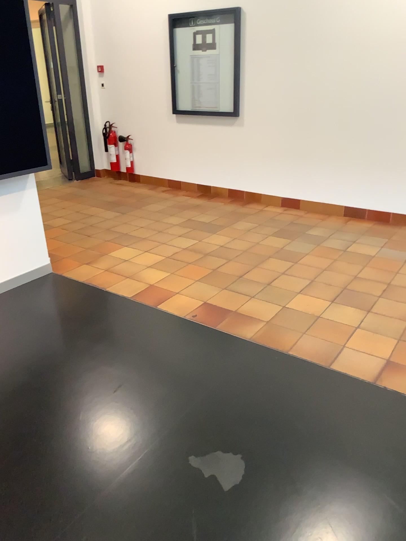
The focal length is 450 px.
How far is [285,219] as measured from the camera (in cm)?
485

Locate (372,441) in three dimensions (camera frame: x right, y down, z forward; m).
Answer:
(0.74, 0.77, 1.96)

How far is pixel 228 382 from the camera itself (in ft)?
7.71

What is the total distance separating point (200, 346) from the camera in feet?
8.73

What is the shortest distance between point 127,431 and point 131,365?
504 millimetres

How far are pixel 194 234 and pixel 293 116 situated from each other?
1771 millimetres

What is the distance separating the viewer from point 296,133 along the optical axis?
4.95 meters

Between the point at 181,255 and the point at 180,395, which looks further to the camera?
the point at 181,255

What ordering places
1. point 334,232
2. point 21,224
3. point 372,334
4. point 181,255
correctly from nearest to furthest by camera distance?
point 372,334 → point 21,224 → point 181,255 → point 334,232

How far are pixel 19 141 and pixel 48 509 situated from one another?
7.35 ft

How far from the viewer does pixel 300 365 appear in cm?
247

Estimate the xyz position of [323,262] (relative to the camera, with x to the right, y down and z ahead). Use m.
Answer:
(1.02, -0.02, 3.78)

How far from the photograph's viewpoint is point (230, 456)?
74.5 inches

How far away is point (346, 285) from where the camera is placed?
335cm

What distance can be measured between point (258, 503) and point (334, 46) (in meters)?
4.25

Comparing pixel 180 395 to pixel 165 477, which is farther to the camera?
pixel 180 395

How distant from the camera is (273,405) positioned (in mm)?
2180

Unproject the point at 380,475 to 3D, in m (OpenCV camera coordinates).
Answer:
(0.71, 0.84, 1.79)

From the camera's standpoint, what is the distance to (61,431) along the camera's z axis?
2037 mm

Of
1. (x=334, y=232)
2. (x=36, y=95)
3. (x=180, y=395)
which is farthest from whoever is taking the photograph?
(x=334, y=232)

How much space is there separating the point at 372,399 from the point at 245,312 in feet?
3.41

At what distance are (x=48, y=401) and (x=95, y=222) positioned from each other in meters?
2.83

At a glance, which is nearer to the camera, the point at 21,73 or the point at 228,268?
the point at 21,73
